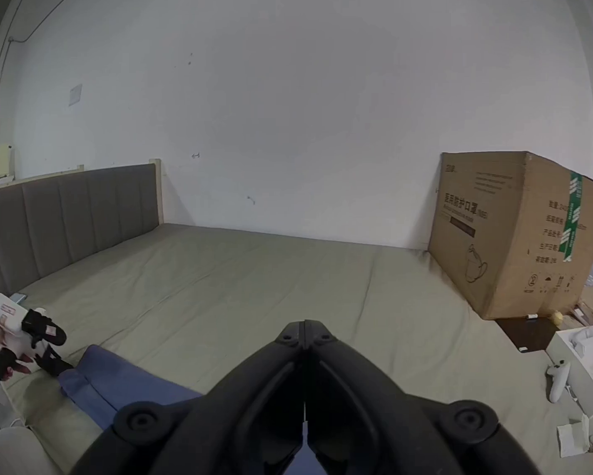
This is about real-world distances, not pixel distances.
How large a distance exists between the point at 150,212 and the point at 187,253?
508 mm

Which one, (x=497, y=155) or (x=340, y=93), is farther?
(x=340, y=93)

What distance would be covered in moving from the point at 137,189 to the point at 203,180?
36.5 centimetres

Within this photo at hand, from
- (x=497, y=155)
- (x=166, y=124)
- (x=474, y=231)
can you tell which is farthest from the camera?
(x=166, y=124)

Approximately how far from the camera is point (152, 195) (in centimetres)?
116.9

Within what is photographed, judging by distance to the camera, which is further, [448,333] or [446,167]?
[446,167]

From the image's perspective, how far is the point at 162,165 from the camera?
3.965 feet

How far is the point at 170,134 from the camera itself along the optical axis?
3.755 feet

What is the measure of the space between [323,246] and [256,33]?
1147 millimetres

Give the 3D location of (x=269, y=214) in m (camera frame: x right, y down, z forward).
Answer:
(-0.139, -0.117, 1.192)

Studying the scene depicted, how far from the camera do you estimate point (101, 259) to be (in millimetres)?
753

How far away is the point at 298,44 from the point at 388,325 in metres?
1.236

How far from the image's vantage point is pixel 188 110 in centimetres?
108.6

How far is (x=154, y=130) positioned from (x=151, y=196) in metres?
0.406

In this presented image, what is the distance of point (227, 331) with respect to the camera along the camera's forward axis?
0.500m

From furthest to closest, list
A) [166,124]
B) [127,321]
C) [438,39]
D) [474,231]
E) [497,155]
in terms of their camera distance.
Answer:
[166,124] > [438,39] > [474,231] > [497,155] > [127,321]

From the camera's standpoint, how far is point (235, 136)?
1.096 metres

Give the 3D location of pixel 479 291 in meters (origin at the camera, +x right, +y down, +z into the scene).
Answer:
(0.580, 0.178, 0.594)

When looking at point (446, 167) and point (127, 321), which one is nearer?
point (127, 321)

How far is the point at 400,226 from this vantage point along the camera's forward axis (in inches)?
43.19

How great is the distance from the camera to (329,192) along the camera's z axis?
1108 millimetres

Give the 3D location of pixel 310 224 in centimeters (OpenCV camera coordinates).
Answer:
(6.9, -6.5, 117.1)

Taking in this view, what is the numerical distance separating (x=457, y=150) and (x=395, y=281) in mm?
742
